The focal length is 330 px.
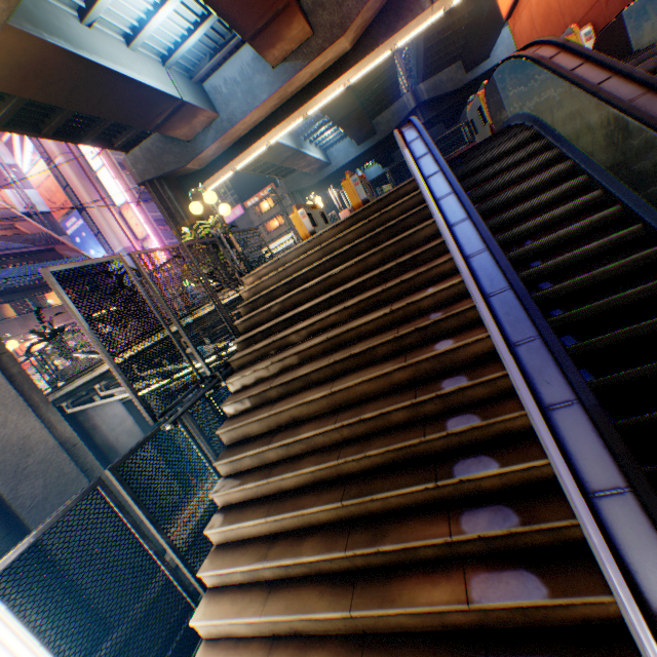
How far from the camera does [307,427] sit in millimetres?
4195

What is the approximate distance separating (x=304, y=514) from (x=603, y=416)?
9.68ft

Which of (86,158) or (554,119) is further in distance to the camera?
(86,158)

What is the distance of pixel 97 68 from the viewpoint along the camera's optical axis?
9.89 meters

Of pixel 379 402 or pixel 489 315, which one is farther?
pixel 379 402

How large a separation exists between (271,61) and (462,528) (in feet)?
57.2

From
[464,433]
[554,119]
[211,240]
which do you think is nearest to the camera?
[464,433]

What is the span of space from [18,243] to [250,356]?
94.9 feet

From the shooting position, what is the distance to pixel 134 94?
38.3ft

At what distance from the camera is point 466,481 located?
2.96 m

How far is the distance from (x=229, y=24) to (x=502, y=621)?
15632mm

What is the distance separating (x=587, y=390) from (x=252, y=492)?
3.82m

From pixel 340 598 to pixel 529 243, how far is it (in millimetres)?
4594

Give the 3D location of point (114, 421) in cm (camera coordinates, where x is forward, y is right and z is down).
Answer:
(1227, -800, 347)

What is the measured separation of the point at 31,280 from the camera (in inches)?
851

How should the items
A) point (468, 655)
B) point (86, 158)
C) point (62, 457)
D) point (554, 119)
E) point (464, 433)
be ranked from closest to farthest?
point (468, 655) → point (464, 433) → point (554, 119) → point (62, 457) → point (86, 158)

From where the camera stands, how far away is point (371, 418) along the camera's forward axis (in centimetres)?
377

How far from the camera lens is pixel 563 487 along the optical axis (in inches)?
89.9

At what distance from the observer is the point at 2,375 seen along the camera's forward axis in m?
8.54

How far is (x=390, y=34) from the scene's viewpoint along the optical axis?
554 inches

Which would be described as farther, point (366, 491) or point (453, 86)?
point (453, 86)

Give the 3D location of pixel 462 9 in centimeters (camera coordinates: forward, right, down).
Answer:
(2189, 893, -2124)

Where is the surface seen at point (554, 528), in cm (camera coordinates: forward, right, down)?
(248, 171, 151)
